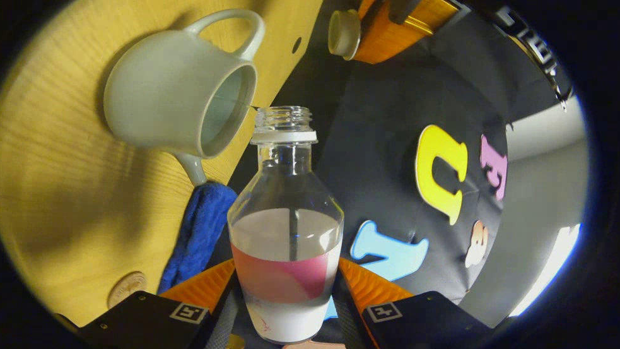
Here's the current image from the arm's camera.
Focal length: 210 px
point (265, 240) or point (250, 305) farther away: point (250, 305)
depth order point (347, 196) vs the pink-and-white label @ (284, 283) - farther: point (347, 196)
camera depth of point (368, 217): 45.7 cm
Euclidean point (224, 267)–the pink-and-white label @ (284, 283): 5.0 cm
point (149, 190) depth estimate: 14.2 cm
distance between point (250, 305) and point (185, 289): 4.9 cm
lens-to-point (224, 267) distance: 11.0 cm
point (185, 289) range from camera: 7.6 cm
